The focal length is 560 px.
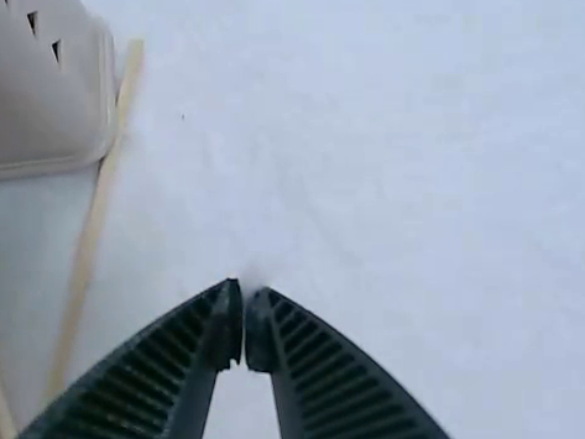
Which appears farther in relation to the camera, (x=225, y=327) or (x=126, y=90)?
(x=126, y=90)

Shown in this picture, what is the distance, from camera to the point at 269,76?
0.781ft

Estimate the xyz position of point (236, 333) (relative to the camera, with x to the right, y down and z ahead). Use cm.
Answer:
(-1.4, 2.8, 13.8)

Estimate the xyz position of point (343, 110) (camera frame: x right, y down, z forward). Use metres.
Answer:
(0.021, -0.045, 0.234)

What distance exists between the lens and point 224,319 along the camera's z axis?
12.7 cm

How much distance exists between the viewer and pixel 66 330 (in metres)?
0.221

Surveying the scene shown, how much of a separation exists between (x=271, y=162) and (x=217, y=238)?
1.51 inches

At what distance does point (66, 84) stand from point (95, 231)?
0.209ft

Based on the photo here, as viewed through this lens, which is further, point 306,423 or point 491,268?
point 491,268

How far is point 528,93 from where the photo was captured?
0.232 meters

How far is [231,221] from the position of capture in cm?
22.7

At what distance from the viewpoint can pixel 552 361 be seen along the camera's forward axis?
0.696ft

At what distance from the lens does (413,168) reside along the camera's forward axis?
22.8 centimetres

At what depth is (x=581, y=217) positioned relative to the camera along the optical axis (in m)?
0.222

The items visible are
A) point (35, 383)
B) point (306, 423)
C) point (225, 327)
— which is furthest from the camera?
point (35, 383)

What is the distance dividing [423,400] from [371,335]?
3.0cm

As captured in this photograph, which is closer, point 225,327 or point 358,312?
point 225,327

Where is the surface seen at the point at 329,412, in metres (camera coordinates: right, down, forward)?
(0.006, 0.033, 0.094)

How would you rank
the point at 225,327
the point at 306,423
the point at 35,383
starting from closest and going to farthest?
the point at 306,423 → the point at 225,327 → the point at 35,383

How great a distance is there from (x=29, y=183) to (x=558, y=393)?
226mm

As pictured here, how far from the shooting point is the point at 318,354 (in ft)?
0.360

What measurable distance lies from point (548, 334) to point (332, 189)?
99 mm

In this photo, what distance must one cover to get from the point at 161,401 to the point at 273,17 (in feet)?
0.623
